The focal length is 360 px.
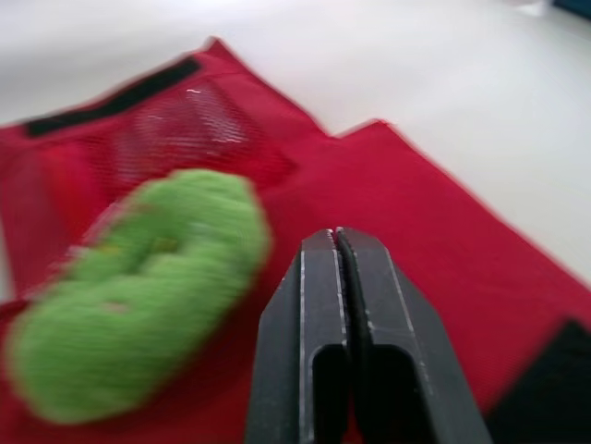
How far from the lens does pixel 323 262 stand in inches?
2.83

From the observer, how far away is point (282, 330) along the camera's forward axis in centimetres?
6.1

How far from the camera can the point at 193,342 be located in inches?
3.58

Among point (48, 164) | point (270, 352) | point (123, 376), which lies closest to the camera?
point (270, 352)

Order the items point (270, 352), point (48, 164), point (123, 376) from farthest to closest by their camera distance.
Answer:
point (48, 164) > point (123, 376) > point (270, 352)

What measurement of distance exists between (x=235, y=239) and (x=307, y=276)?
0.122 ft

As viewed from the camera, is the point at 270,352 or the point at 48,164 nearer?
the point at 270,352

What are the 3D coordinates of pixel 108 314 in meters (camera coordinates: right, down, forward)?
(-0.046, 0.023, 0.086)

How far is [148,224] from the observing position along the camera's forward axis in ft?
0.361

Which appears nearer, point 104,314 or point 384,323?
point 384,323

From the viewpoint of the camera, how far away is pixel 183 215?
0.106m

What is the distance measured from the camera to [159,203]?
0.364 feet

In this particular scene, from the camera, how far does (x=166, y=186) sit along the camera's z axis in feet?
0.371

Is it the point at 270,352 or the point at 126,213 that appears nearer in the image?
the point at 270,352

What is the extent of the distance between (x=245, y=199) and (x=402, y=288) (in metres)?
0.057

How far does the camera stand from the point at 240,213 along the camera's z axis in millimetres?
103

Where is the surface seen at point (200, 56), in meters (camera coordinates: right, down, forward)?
(-0.074, -0.124, 0.268)

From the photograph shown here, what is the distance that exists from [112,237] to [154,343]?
0.137 ft

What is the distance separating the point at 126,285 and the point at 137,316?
0.49 inches

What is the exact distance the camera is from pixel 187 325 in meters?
0.089

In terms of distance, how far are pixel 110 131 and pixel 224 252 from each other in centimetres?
16.7

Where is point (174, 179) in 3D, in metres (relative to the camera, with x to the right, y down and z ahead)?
(-0.040, -0.013, 0.115)
